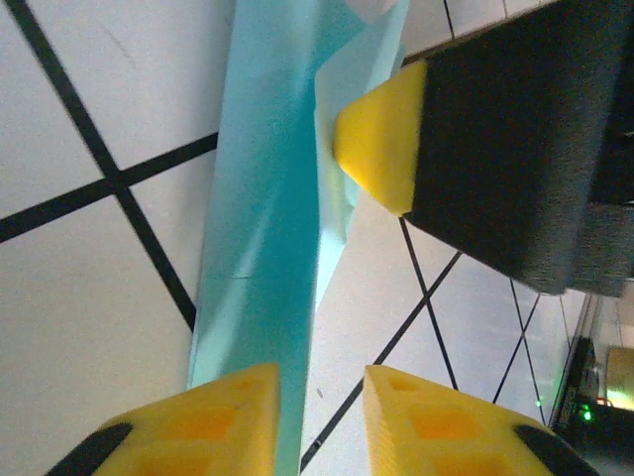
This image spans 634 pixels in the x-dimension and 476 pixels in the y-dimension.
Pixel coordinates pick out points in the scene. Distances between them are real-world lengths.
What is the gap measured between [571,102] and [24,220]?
101mm

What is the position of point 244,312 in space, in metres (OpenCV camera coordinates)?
(-0.020, 0.020, 0.110)

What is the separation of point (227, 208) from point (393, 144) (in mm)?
48

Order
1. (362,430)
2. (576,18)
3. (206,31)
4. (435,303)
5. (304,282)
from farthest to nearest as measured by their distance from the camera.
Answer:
1. (435,303)
2. (362,430)
3. (304,282)
4. (206,31)
5. (576,18)

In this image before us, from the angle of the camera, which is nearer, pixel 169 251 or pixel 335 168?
pixel 169 251

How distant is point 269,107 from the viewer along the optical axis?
0.119m

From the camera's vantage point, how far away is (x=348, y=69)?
12.9 cm

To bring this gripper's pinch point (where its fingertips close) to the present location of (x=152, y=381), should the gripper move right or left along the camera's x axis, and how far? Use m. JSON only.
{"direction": "left", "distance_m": 0.040}

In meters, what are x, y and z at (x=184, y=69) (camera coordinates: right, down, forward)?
(-0.034, -0.044, 0.100)

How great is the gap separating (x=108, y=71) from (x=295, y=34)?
0.212ft

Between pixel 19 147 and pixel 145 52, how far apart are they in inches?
1.43

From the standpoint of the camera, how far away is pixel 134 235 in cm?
9.0

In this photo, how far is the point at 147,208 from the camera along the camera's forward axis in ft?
0.304

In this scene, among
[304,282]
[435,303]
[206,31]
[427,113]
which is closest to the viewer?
[427,113]

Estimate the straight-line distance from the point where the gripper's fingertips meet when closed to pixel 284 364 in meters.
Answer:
0.028

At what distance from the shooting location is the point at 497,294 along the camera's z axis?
24.6 centimetres

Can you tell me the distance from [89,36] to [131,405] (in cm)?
8.2

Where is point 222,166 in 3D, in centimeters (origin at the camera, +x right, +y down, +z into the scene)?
(-2.5, -2.0, 10.7)

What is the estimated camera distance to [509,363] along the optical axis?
258 mm

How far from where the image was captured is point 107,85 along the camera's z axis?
3.42 inches

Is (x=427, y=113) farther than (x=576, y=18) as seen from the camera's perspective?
Yes

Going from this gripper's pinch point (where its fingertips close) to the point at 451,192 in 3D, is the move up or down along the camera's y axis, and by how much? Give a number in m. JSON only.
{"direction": "up", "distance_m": 0.044}

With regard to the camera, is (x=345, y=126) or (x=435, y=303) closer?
(x=345, y=126)

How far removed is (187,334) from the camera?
9.9 cm

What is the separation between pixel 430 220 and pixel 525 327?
243 mm

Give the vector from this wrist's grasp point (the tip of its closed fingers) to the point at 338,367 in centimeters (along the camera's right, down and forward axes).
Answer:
(0.7, 1.1, 4.5)

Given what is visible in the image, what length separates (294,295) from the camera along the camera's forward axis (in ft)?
0.402
